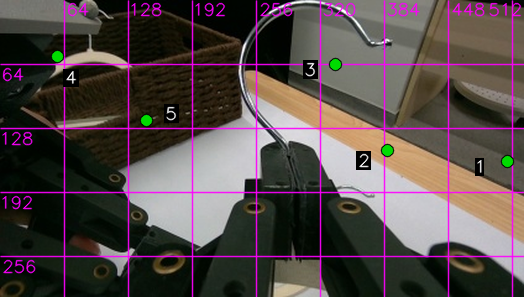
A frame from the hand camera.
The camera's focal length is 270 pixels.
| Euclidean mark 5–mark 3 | 139.2 centimeters |
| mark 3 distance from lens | 152.0 centimeters |
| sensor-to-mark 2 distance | 38.7 centimeters |
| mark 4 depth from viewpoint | 44.1 centimeters |
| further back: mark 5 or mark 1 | mark 1 |
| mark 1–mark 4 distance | 164.4 centimeters |
